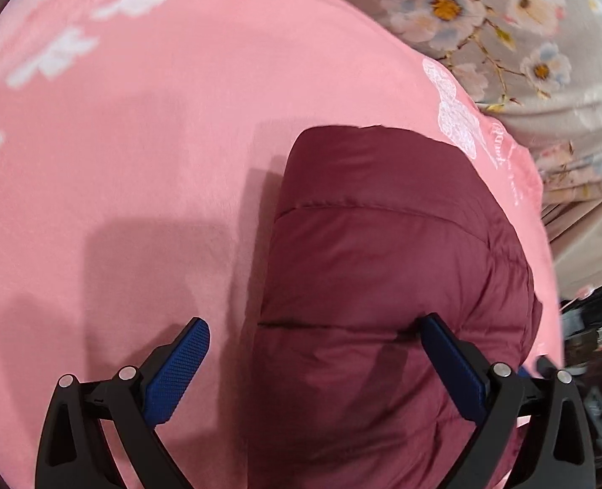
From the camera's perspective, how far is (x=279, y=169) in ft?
0.588

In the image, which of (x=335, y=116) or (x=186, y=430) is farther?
(x=335, y=116)

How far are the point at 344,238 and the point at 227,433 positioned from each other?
4.53 inches

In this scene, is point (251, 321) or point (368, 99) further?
point (368, 99)

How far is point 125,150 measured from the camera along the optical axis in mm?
133

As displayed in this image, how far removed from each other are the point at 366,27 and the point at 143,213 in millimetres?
471

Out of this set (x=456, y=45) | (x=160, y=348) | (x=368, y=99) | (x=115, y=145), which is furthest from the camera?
(x=456, y=45)

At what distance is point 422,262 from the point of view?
0.105m

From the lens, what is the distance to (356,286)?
0.099m

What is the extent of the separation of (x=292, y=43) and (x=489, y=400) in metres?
0.364

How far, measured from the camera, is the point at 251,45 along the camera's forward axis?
0.733 feet

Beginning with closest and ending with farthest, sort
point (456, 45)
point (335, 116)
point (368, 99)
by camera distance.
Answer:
point (335, 116) → point (368, 99) → point (456, 45)

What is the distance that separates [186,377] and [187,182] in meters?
0.111

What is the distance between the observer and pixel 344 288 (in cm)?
9.9

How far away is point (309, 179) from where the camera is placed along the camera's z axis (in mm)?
123

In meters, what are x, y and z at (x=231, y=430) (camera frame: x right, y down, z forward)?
(-0.037, 0.096, 0.105)

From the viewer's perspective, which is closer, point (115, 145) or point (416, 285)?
point (416, 285)

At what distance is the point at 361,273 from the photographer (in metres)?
0.100

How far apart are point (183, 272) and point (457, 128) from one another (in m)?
0.477

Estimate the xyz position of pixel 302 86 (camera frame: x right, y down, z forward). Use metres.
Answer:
(0.000, -0.162, 0.231)

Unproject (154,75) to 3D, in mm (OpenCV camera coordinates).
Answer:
(-129, -146, 162)

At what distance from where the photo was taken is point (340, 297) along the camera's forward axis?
0.098m

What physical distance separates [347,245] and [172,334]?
0.309 feet
